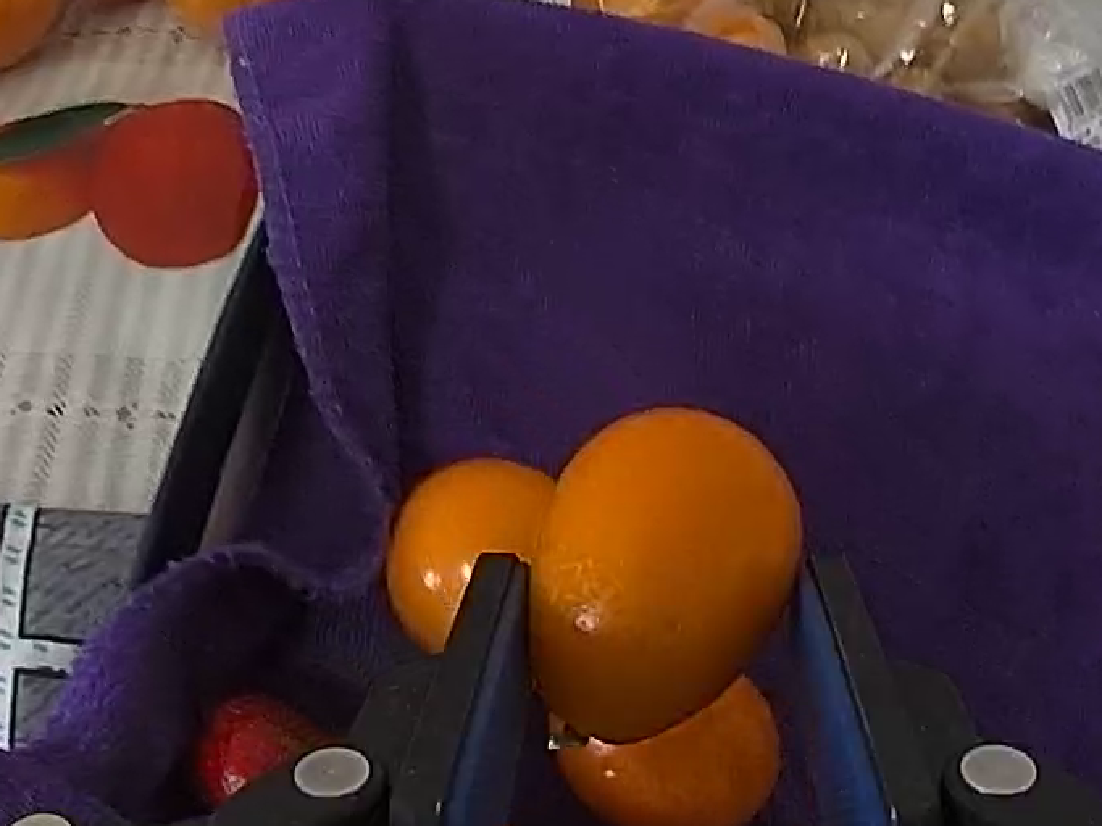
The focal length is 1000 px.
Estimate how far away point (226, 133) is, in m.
0.217
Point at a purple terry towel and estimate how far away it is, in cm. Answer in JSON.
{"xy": [1093, 417], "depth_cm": 22.4}
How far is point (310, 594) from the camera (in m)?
0.140
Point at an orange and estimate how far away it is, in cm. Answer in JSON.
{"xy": [672, 533], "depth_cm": 10.9}
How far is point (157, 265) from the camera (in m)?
0.192
